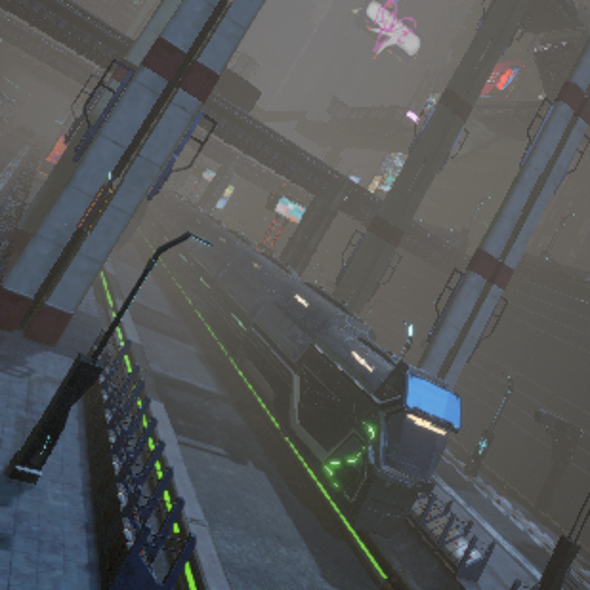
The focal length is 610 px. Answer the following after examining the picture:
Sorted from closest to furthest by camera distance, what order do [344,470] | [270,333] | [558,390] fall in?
1. [344,470]
2. [270,333]
3. [558,390]

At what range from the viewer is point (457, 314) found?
87.1ft

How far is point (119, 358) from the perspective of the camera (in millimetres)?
21566

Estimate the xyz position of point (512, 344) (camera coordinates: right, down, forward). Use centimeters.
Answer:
(1500, 340, 4045)

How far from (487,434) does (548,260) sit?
15.3 metres

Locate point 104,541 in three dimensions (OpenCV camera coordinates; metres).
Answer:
(-3.22, 4.32, 12.69)

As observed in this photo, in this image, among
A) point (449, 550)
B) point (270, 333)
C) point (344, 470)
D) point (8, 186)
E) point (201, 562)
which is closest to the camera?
point (201, 562)

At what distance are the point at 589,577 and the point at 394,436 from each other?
12510 millimetres

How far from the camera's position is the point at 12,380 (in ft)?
58.9

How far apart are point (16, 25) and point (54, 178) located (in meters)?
38.6

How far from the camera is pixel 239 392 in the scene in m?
31.6

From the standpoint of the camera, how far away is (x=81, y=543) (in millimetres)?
12714

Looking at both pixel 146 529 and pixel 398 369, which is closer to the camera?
pixel 146 529

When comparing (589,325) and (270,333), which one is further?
(589,325)

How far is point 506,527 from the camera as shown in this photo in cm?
2692

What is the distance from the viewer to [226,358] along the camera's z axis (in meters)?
36.2

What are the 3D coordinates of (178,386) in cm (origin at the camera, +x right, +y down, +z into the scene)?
(-451, 364, 2798)

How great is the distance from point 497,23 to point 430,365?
886 inches

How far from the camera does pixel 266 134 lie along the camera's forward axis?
39.8m

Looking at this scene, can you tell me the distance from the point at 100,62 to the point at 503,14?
24210 millimetres

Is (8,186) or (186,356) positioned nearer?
(186,356)

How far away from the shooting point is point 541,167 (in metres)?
26.1

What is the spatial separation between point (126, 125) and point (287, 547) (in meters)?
13.6
